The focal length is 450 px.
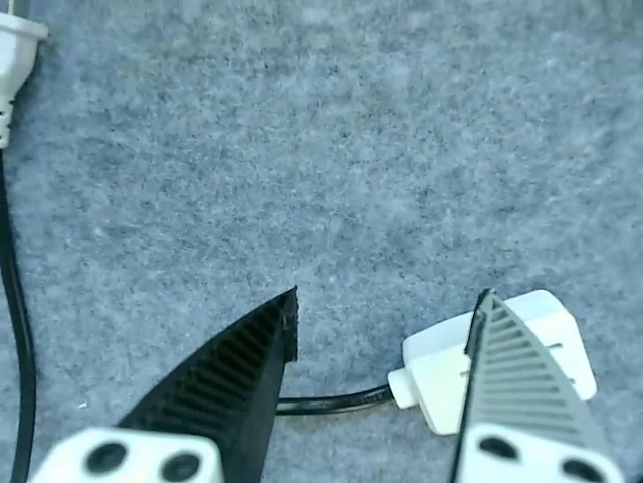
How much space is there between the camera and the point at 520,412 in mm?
84

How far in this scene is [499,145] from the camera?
5.12 inches

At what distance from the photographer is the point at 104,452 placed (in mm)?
73

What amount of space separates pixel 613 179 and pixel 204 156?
11.9 centimetres

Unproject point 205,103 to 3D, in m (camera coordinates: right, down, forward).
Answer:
(-0.034, -0.041, 0.134)

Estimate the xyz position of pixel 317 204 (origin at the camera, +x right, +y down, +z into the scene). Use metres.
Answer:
(-0.001, -0.012, 0.138)

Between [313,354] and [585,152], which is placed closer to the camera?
[585,152]

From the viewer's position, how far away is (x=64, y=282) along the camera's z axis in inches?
6.01

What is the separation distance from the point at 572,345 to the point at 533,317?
0.012m

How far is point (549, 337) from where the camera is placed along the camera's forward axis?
0.409ft

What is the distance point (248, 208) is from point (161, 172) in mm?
29

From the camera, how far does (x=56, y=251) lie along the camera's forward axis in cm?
15.0

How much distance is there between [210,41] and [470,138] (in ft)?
0.259

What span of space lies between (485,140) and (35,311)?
0.513ft

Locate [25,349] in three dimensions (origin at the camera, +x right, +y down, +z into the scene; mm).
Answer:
(-104, 37, 160)

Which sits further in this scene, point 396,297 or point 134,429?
point 396,297

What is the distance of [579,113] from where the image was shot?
12.6cm

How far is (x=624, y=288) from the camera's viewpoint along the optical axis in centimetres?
13.8

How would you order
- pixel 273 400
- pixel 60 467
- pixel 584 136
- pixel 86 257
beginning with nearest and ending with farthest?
pixel 60 467
pixel 273 400
pixel 584 136
pixel 86 257

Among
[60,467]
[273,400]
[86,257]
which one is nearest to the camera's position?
[60,467]

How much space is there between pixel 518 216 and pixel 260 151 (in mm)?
79

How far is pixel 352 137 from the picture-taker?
5.22 inches

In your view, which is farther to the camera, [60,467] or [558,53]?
[558,53]
